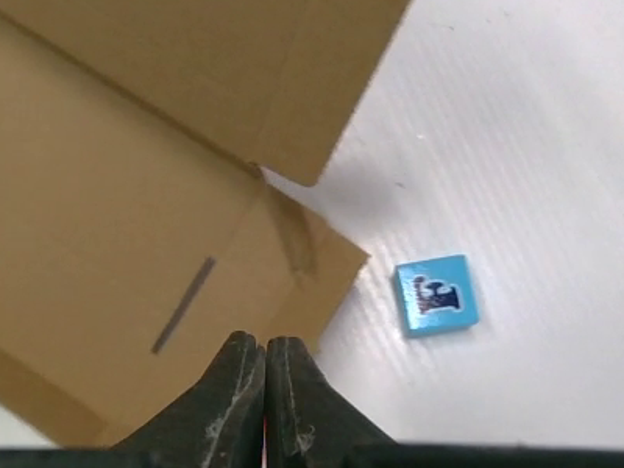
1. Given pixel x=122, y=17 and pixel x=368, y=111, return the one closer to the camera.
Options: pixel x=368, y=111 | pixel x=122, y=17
pixel x=122, y=17
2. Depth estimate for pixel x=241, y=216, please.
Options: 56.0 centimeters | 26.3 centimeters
26.3 centimeters
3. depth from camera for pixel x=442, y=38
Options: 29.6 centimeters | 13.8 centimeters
29.6 centimeters
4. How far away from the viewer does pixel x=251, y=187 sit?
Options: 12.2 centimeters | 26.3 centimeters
26.3 centimeters
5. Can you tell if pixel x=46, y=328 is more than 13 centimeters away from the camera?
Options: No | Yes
Yes
